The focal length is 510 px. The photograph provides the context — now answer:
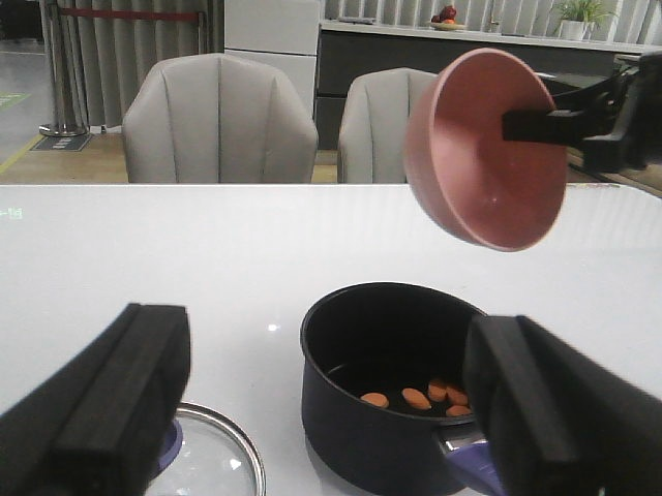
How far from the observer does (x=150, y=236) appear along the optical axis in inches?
27.97

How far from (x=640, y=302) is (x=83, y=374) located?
72.8cm

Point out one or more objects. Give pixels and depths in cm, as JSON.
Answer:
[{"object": "lid", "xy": [212, 465], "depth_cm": 38.1}, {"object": "ham", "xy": [419, 395], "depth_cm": 45.6}]

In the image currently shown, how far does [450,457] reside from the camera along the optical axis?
0.306 meters

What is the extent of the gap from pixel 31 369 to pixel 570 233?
0.781m

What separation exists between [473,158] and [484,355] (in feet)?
0.996

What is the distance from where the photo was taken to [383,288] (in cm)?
46.4

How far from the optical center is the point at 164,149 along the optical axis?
1266 millimetres

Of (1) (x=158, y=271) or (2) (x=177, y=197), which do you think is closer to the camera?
(1) (x=158, y=271)

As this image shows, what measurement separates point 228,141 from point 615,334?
1.041m

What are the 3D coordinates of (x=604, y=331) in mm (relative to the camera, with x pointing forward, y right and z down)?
(589, 314, 122)

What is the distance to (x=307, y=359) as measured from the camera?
36.5 centimetres

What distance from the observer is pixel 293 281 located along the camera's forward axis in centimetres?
63.1

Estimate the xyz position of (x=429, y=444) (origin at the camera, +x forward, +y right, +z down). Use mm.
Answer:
(330, 63, 142)

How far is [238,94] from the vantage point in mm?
1339

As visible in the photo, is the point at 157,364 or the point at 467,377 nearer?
the point at 157,364

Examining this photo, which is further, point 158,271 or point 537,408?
point 158,271

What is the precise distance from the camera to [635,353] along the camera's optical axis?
21.71 inches
